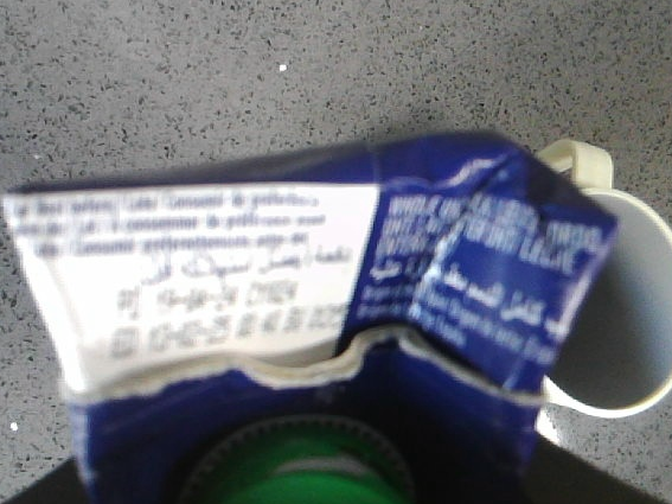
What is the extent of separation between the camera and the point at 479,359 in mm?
73

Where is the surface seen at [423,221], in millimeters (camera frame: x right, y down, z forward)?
(11, -4, 71)

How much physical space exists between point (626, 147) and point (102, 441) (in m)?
0.358

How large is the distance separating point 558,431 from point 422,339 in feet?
0.916

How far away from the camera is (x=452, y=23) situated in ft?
1.086

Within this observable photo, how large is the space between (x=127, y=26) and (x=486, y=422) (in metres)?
0.268

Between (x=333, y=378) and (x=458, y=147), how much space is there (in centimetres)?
3.3

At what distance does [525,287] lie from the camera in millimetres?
68

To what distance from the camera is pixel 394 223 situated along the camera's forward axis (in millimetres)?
69

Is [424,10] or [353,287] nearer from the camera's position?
[353,287]

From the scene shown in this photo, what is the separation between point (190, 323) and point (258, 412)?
17mm

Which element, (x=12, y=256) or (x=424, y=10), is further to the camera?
(x=424, y=10)

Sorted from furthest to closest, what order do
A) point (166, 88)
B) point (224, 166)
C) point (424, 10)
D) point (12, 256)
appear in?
point (424, 10)
point (166, 88)
point (12, 256)
point (224, 166)

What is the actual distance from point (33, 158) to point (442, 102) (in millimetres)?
209

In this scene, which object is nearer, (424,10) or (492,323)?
(492,323)

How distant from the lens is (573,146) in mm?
246

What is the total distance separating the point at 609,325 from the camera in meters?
0.256

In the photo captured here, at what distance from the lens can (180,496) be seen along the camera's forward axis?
0.077m

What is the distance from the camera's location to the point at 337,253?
0.068 metres

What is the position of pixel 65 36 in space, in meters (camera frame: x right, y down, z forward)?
(-0.125, -0.100, 0.267)

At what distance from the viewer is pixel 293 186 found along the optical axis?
61mm

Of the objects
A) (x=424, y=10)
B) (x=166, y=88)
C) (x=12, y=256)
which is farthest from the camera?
(x=424, y=10)

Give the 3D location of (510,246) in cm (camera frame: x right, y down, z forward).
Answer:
(2.0, -0.1, 6.8)
